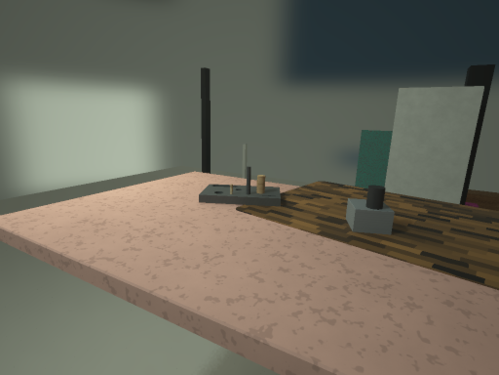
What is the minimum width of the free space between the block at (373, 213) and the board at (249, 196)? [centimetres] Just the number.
14
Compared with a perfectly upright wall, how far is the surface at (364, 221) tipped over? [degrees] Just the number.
0
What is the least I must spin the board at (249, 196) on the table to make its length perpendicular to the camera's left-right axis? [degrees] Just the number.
86
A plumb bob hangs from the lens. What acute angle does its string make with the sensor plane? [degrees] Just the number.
14
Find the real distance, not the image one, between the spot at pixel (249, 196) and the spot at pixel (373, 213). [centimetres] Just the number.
26
